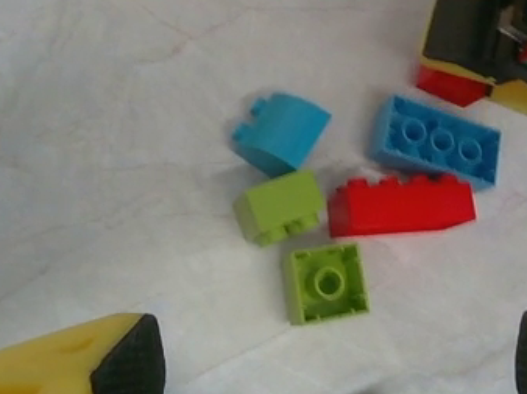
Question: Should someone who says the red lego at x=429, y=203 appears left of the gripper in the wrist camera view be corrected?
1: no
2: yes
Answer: 2

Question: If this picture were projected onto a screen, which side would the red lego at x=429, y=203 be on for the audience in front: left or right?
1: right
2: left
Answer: 1

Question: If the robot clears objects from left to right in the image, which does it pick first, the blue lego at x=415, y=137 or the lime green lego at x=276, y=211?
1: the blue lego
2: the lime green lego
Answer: 2

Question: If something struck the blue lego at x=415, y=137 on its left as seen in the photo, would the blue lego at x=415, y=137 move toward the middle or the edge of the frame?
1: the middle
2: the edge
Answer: 2

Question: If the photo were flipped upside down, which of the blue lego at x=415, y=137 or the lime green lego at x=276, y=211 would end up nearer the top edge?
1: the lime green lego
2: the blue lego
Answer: 1

